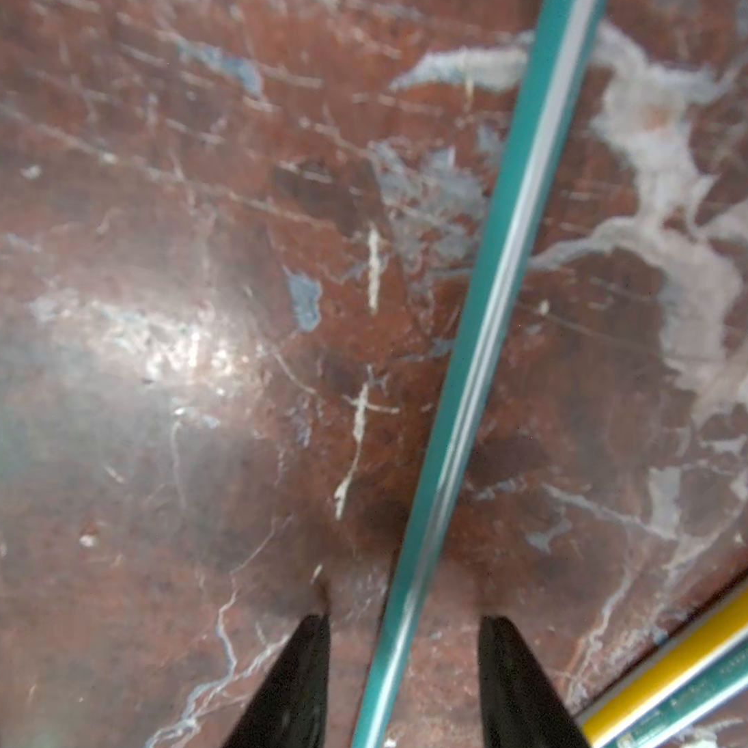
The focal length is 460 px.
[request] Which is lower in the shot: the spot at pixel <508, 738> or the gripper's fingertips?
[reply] The spot at pixel <508, 738> is lower in the shot.
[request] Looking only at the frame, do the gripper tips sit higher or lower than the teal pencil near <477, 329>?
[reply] In the frame, the gripper tips appear lower than the teal pencil near <477, 329>.
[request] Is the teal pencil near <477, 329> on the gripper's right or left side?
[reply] Pretty sure it's right.
